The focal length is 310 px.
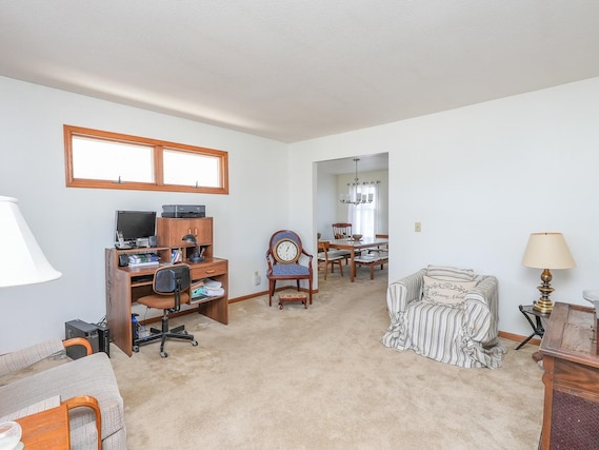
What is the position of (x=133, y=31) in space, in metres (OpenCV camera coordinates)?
(-1.08, -1.26, 1.99)

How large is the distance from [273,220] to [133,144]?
2.38 meters

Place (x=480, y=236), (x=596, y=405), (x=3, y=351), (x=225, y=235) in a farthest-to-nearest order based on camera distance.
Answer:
(x=225, y=235)
(x=480, y=236)
(x=3, y=351)
(x=596, y=405)

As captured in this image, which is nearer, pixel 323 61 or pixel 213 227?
pixel 323 61

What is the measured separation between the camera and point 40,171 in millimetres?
2864

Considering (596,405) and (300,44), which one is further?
(300,44)

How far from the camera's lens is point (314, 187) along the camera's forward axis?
17.1ft

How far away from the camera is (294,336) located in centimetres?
341

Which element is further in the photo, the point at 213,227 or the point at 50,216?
the point at 213,227

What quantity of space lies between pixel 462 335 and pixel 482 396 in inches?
22.1

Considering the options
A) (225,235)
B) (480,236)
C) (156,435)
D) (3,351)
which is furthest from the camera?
(225,235)

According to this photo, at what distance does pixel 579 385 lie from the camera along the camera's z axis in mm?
1407

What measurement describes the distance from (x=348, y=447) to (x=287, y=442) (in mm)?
350

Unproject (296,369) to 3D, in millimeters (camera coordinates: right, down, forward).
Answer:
(-33, 1236, 2695)

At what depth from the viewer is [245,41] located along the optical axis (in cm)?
215

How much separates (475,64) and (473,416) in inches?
102

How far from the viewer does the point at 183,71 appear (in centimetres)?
258

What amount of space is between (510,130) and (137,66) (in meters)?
3.60

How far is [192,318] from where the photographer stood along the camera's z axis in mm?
3911

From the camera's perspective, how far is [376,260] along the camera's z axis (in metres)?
6.61

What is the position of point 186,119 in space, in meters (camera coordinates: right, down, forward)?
(-1.46, -1.35, 3.98)

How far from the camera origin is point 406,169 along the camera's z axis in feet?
13.4

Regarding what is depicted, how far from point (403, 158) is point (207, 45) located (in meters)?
2.79
